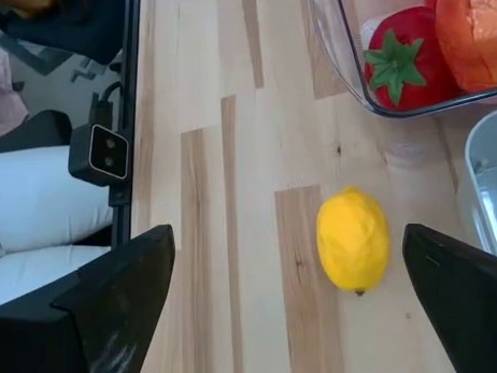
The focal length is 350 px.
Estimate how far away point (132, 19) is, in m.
0.406
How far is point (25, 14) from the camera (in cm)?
99.2
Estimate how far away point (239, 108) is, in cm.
32.0
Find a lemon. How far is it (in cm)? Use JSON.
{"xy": [352, 241], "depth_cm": 21.0}
